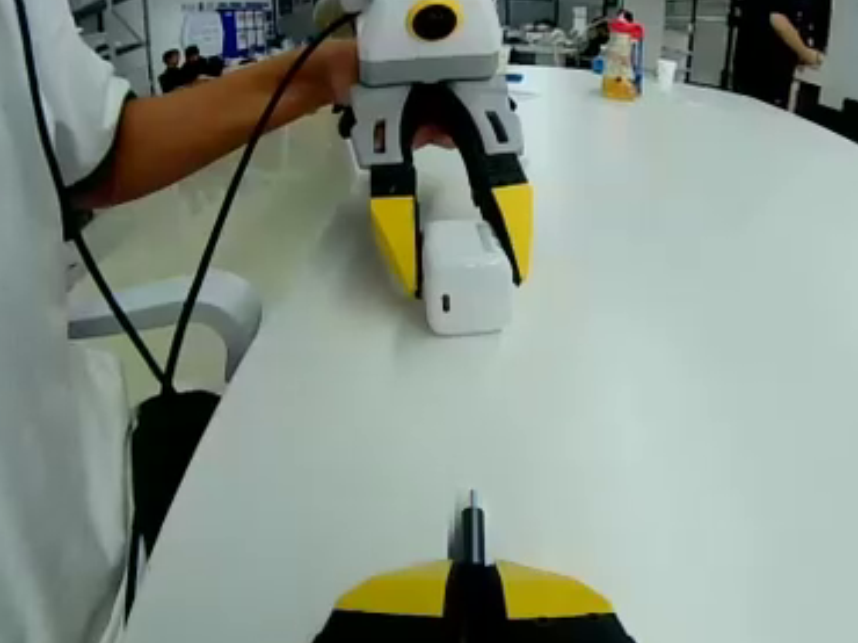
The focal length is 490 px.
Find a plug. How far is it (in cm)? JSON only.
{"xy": [464, 532], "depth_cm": 13.3}
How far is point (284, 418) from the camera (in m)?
0.17
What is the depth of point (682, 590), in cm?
11.8
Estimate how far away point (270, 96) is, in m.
0.30
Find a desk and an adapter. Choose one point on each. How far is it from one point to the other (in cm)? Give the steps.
Desk: at (817, 367), depth ≈ 19.6 cm
Adapter: at (462, 270), depth ≈ 20.1 cm
Gap across the image ≈ 17.7 cm
Depth gap = 20.1 - 19.6 = 0.5 cm
Total distance = sqrt(gap across the image^2 + depth gap^2) = sqrt(17.7^2 + 0.5^2) = 17.7 cm
